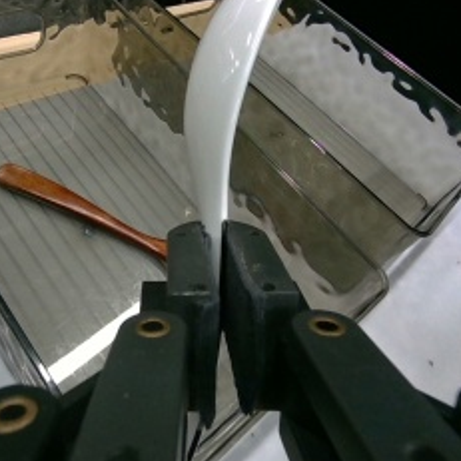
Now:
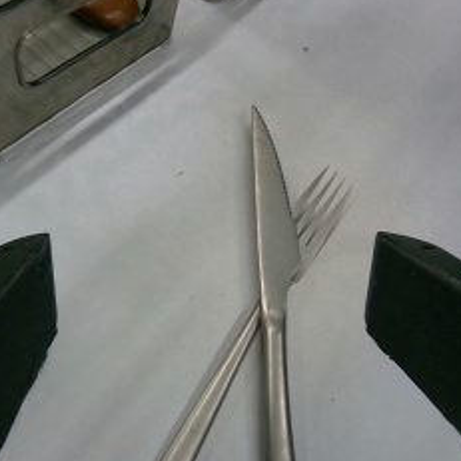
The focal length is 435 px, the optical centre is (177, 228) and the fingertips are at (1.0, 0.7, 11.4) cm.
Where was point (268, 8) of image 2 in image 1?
[393, 307]
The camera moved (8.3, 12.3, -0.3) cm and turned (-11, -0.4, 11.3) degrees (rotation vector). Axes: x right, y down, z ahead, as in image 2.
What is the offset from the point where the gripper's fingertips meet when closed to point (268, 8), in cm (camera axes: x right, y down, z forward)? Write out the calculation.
Match in image 1: (393, 307)
Lens distortion: small
With the camera's turn undone = (393, 307) rotated by (11, 0.4, -11.3) degrees = (398, 180)
Disparity in y = 180 - 8 = 172 px
Pixels from centre = 180 - 228 = -48 px
Depth = (focal length * move down - pixels from centre * move ahead) / disparity = (435 * 12.3 - (-48) * (-0.3)) / 172 = (5350.5 - 14.4) / 172 = 5336.1 / 172 = 31.0 cm
Right of the camera ~ 6.6 cm
Down from the camera ~ -15.8 cm
From the fingertips = (right, down, depth) - fingertips = (6.6, -15.8, 31.0) - (1.0, 0.7, 11.4) = (5.6, -16.5, 19.6) cm
If I closed now, would that point be between the fingertips? no
